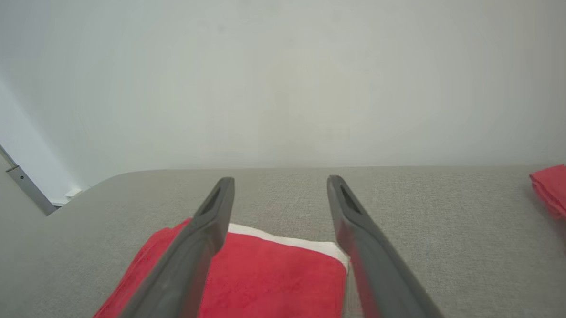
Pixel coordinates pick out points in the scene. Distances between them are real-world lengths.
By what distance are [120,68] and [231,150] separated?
0.36 m

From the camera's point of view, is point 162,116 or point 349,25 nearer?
point 349,25

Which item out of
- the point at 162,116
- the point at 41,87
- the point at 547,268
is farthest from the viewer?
the point at 41,87

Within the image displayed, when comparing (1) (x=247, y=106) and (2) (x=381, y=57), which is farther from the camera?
(1) (x=247, y=106)

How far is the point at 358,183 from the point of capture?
0.34 metres

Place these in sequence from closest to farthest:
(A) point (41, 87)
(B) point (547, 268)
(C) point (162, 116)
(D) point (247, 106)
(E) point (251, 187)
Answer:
(B) point (547, 268)
(E) point (251, 187)
(D) point (247, 106)
(C) point (162, 116)
(A) point (41, 87)

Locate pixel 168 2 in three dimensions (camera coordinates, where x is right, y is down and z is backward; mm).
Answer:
(-239, -327, -507)

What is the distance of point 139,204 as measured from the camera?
0.44 metres

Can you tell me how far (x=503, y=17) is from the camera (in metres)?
0.34

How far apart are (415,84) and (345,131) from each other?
0.494 feet

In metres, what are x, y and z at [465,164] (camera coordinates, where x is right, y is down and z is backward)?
(0.355, 0.010, -0.440)

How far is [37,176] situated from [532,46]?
1.52 metres

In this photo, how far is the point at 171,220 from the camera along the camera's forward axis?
35.8 cm

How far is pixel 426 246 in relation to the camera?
0.21m

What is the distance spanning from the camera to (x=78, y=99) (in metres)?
0.74

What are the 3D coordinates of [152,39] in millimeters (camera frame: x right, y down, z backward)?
(-300, -275, -558)

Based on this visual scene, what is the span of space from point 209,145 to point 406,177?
1.613 feet

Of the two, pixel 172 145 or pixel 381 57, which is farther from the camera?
pixel 172 145

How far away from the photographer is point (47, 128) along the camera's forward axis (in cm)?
87.6

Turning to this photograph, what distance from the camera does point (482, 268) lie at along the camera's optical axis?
0.18m

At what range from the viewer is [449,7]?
35.8 centimetres

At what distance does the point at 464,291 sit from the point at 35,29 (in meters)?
1.11

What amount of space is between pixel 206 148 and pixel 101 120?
38.7 centimetres
